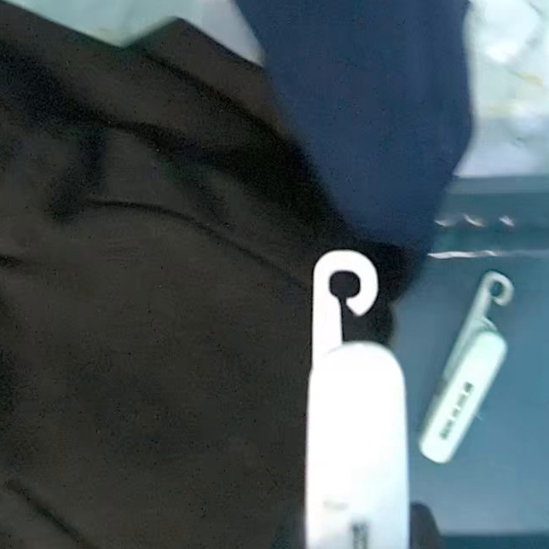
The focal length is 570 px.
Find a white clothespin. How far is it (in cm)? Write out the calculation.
Pixel: (357, 503)
Edges: (306, 495), (407, 495)
Size in pixels = 407 - 306 = 101 px
Physical size ≈ 1.4 cm
Distance from the camera = focal length · physical size / size in pixels = 570 · 1.4 / 101 = 7.9 cm
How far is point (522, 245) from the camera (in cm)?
26.3
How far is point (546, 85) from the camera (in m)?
0.286
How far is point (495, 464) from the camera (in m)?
0.251
